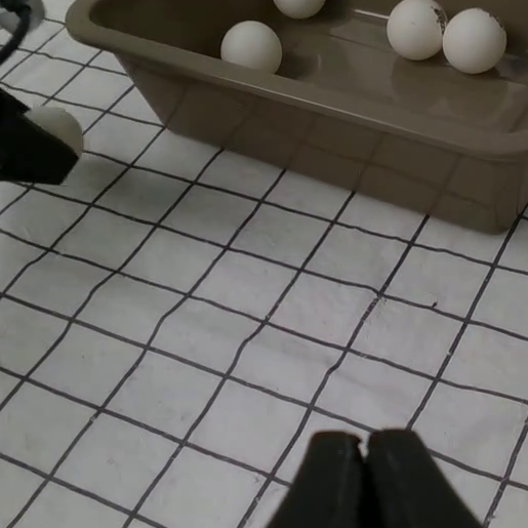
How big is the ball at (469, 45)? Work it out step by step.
Real size ≈ 3.9 cm
Edge pixels: (451, 64), (496, 19)
Size in pixels = √((496 - 451)² + (64 - 19)²) = 64 px
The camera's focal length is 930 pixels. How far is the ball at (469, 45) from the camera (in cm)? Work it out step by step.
Depth = focal length × real size / size in pixels = 930 × 3.9 / 64 = 56.7 cm
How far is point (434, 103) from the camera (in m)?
0.602
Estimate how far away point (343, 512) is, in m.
0.093
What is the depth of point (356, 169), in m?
0.527
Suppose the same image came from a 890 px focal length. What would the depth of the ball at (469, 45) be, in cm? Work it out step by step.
Depth = focal length × real size / size in pixels = 890 × 3.9 / 64 = 54.2 cm
